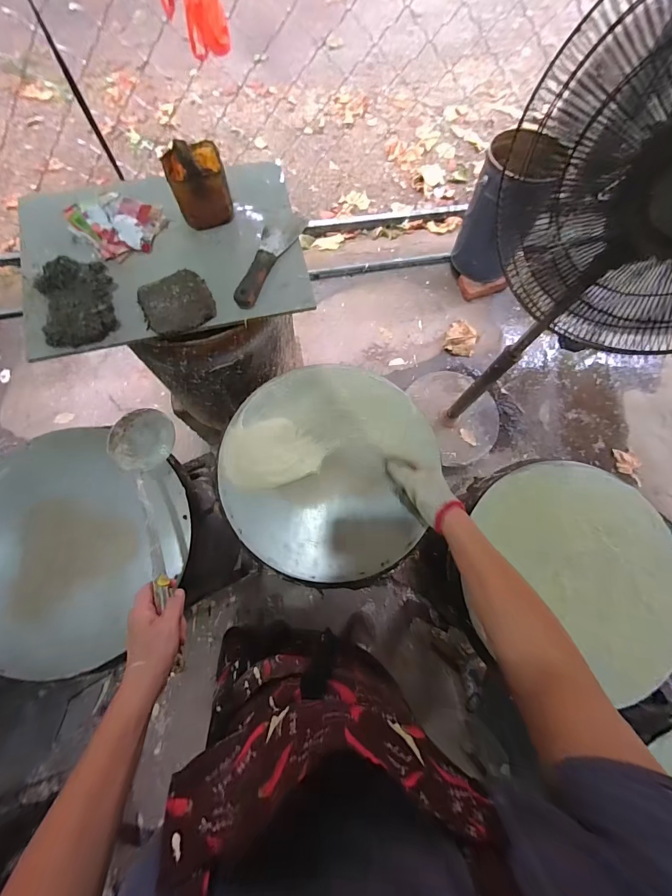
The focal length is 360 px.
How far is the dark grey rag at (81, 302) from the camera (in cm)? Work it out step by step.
Opposite edges: (66, 256), (66, 348)
True size ≈ 15.4 cm
Size in the image = 348 - 256 = 92 px
Depth = focal length × true size / size in the image = 360 × 15.4 / 92 = 60.3 cm
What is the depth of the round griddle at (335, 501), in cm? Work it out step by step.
Opposite edges: (218, 466), (441, 466)
True size ≈ 39.3 cm
Size in the image = 441 - 218 = 223 px
Depth = focal length × true size / size in the image = 360 × 39.3 / 223 = 63.4 cm
